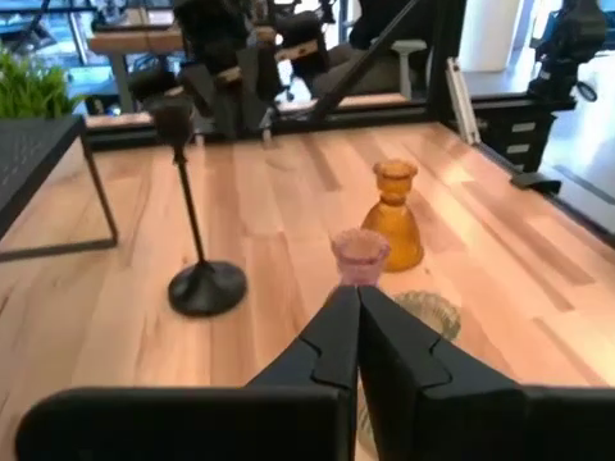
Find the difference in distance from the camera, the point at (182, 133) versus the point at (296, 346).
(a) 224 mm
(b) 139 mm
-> a
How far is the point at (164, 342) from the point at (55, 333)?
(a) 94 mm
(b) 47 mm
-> a
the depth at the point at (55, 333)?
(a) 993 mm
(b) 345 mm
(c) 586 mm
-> b
